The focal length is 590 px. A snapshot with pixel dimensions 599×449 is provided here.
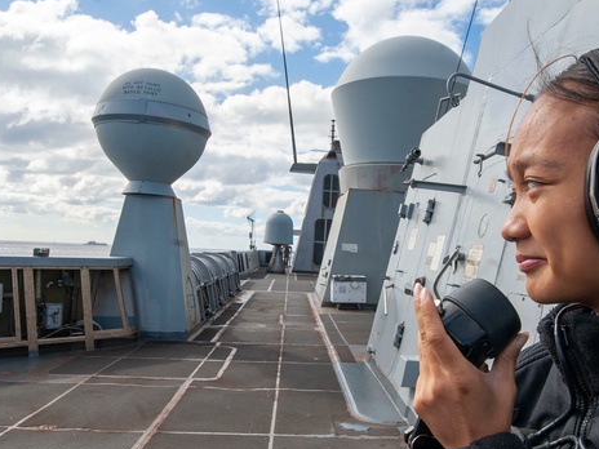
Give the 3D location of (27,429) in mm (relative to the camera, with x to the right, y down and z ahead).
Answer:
(-2308, 1775, 5165)

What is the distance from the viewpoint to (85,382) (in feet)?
22.9

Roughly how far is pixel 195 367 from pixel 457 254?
426cm

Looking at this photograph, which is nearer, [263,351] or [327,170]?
[263,351]

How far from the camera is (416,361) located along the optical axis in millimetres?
4907

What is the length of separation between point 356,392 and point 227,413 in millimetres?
1636

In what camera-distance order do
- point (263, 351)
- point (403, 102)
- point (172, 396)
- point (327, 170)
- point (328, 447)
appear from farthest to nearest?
point (327, 170) → point (403, 102) → point (263, 351) → point (172, 396) → point (328, 447)

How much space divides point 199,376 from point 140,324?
131 inches

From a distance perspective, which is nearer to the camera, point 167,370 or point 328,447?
point 328,447

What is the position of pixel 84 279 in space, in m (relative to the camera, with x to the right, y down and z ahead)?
(-3.33, 0.91, 9.61)

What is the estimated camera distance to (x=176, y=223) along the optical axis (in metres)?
11.0

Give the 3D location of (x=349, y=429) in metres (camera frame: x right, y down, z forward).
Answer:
(0.47, 1.89, 5.23)

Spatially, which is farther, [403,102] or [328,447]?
[403,102]

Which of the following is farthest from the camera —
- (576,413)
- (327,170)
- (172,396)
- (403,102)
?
(327,170)

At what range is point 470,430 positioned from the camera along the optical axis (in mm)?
793

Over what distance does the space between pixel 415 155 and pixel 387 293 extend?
201cm

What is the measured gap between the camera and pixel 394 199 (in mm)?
17711

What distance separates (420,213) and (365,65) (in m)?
11.3

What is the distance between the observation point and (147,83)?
10.7 m

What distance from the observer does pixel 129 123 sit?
10.5 metres

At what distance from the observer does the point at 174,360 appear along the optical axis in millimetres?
8393

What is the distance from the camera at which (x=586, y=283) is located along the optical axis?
2.67 ft

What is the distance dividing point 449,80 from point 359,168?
42.8 feet
